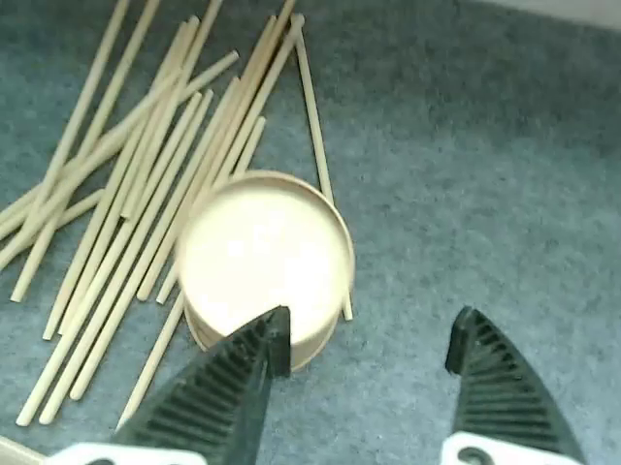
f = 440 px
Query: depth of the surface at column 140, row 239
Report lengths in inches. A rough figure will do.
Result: Approx. 10 in.
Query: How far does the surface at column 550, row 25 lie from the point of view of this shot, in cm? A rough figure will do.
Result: Approx. 33 cm.
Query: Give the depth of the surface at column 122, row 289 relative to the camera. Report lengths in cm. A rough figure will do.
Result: Approx. 25 cm.
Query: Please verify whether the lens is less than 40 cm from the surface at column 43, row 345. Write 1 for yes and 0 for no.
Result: 1
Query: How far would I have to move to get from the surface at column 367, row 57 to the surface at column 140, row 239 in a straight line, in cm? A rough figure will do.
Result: Approx. 19 cm.
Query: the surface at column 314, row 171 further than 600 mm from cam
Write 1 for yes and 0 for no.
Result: 0
